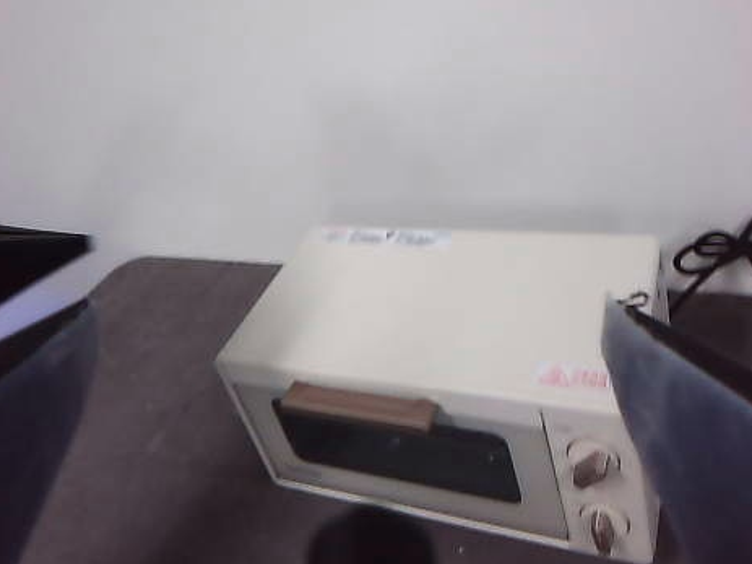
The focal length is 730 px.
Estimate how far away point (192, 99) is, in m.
1.029
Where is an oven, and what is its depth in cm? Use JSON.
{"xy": [462, 309], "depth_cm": 62.9}
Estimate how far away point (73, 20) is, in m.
1.034
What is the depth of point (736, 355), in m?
0.772
